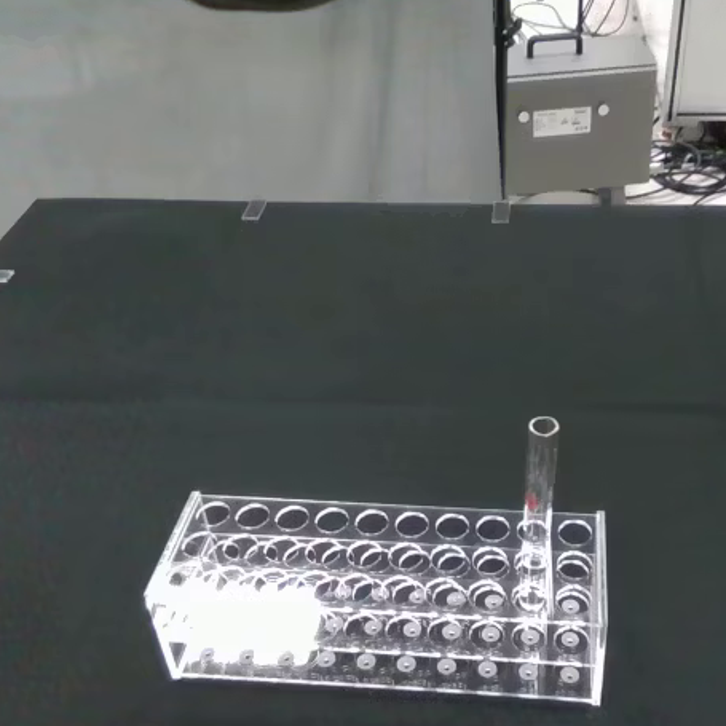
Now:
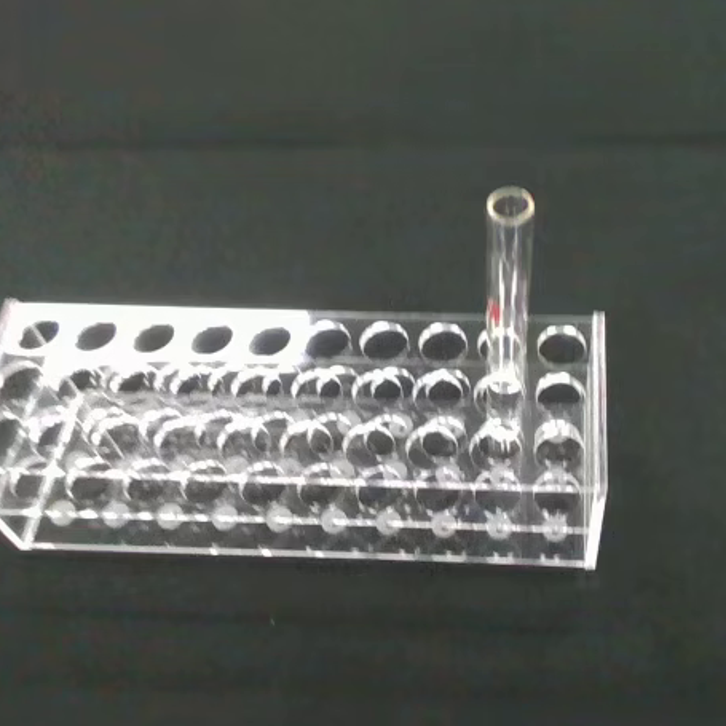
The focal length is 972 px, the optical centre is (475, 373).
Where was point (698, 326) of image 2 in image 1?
[677, 538]
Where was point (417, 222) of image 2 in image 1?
[469, 459]
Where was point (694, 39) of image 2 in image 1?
[674, 342]
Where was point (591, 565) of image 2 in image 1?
[596, 701]
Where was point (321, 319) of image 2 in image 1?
[408, 509]
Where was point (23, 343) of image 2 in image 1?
[202, 521]
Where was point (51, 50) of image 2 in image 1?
[203, 335]
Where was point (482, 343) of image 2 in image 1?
[520, 529]
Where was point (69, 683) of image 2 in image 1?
out of view
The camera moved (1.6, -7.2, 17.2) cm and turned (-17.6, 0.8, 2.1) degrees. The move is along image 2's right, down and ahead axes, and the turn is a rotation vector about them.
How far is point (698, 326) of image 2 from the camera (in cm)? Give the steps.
In image 1: (677, 538)
Lens distortion: small
Corrected for the turn = (677, 538) rotated by (17.6, -0.8, -2.1) degrees = (663, 230)
Parallax in y = 230 - 326 = -96 px
Pixels from centre = 230 - 373 = -143 px
Depth = (focal length * move down - pixels from centre * move ahead) / parallax = (972 * (-7.2) - (-143) * 17.2) / (-96) = (-6998.4 - (-2459.6)) / (-96) = -4538.8 / (-96) = 47.3 cm
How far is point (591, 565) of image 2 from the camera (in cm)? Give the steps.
In image 1: (596, 701)
Lens distortion: small
Corrected for the turn = (596, 701) rotated by (17.6, -0.8, -2.1) degrees = (582, 386)
Parallax in y = 386 - 565 = -179 px
Pixels from centre = 386 - 373 = 13 px
Depth = (focal length * move down - pixels from centre * move ahead) / parallax = (972 * (-7.2) - 13 * 17.2) / (-179) = (-6998.4 - 223.6) / (-179) = -7222 / (-179) = 40.3 cm
